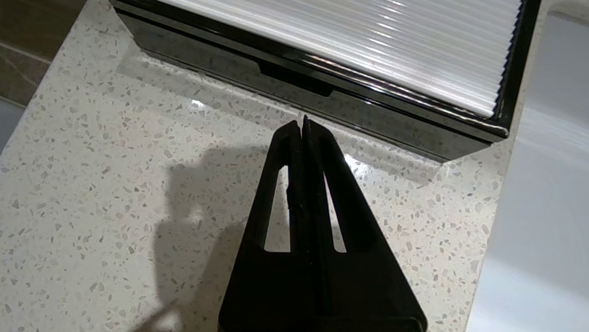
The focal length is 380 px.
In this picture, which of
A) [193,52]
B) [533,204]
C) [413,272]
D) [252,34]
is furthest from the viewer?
[533,204]

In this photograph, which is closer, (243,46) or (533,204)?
(243,46)

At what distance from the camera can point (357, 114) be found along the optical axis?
23.0 cm

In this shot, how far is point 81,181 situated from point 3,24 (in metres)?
0.480

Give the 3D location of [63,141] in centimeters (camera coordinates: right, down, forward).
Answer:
(-15.3, -1.6, 24.2)

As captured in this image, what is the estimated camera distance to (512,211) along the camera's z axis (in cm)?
39.9

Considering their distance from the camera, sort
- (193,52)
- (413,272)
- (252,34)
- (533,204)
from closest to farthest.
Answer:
(252,34)
(193,52)
(413,272)
(533,204)

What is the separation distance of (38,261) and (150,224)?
0.072 meters

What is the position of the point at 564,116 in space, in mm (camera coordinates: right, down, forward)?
(269, -50, 394)

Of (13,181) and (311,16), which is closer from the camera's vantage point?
(311,16)

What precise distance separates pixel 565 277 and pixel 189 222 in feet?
1.238

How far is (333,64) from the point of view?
19.1cm

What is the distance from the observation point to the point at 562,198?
0.407 meters

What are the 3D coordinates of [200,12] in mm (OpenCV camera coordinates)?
(-49, -79, 191)

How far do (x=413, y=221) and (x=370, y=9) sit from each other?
13.4cm

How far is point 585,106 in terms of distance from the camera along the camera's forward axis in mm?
373

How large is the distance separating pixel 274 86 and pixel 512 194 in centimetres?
29.9

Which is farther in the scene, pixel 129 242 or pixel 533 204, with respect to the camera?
pixel 533 204

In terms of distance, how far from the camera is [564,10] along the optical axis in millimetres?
293

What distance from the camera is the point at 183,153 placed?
0.809 ft

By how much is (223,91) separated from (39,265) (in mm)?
160

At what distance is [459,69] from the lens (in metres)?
0.197

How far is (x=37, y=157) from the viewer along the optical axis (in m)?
0.239
